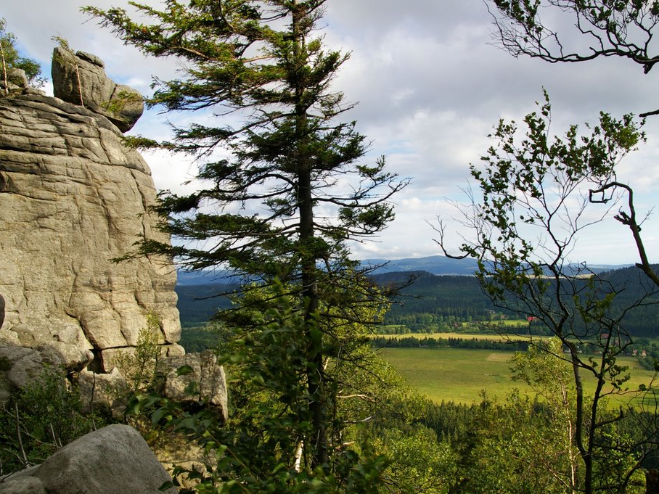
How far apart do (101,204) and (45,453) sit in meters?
18.3

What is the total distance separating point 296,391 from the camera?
2.55 meters

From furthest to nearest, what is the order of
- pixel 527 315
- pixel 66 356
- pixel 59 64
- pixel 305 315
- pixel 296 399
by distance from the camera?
pixel 59 64, pixel 66 356, pixel 305 315, pixel 527 315, pixel 296 399

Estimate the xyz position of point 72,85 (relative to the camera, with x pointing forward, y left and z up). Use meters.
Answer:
(27.03, 15.21, 9.61)

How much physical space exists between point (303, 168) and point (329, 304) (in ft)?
12.7

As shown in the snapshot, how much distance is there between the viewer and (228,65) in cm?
1200

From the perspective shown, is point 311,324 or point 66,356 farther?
point 66,356

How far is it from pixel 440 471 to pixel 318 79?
761 inches

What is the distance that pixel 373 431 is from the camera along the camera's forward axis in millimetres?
25167

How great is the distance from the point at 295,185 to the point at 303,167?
65cm

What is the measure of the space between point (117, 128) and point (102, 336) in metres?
12.5

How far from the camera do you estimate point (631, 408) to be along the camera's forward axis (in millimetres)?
4173

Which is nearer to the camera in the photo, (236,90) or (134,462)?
(134,462)

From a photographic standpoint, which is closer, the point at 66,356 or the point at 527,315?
the point at 527,315

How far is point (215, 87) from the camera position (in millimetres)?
12627

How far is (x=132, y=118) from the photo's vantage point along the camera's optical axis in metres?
31.0

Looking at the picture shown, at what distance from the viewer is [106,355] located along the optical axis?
935 inches

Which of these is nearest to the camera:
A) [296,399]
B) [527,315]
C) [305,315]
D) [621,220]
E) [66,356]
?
[296,399]

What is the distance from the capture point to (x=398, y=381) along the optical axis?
790 inches

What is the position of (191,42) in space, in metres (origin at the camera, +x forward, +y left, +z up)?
(12.57, 3.84, 5.70)

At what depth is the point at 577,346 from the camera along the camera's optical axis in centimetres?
562

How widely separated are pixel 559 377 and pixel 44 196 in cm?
2589

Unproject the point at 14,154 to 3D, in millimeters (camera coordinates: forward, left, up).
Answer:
(22967, 15785, 4629)
